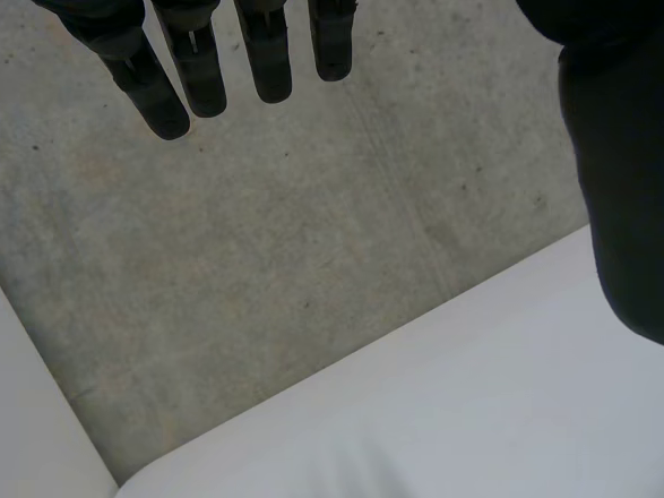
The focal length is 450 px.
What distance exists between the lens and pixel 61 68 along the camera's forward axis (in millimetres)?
612

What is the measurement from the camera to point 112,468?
0.643 meters

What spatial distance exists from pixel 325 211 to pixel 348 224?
0.042 meters

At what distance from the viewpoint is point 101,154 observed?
2.051 ft

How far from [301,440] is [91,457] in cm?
31.8

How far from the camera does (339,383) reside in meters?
0.604

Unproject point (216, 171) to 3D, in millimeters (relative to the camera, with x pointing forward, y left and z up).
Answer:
(650, 167, 113)

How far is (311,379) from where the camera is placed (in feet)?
2.180

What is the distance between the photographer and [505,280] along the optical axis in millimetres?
678

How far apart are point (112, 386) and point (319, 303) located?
32.0 centimetres

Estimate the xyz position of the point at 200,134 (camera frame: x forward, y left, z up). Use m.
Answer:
(0.644, 0.189, 0.166)

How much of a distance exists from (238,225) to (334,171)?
0.165 m

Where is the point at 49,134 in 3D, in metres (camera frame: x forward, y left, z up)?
(0.614, 0.387, 0.158)

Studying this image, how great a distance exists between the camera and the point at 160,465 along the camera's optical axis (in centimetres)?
62.8

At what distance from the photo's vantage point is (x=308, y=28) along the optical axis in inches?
25.97

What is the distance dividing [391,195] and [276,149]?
7.44 inches

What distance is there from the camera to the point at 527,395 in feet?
1.274

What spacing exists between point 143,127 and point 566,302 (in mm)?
604
